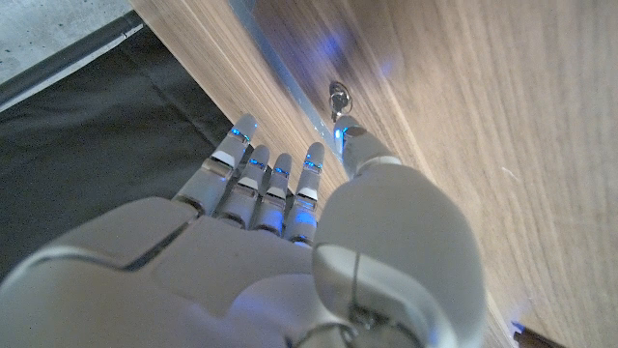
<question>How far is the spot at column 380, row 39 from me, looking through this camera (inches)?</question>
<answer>4.7 inches.</answer>
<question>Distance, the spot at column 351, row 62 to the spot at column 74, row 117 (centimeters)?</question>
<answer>42.5 centimeters.</answer>
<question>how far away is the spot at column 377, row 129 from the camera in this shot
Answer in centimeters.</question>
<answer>17.1 centimeters.</answer>
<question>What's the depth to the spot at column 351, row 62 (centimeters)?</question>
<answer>14.3 centimeters.</answer>
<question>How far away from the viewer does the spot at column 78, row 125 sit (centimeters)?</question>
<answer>32.9 centimeters.</answer>
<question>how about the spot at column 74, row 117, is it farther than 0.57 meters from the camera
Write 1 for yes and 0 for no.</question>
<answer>0</answer>
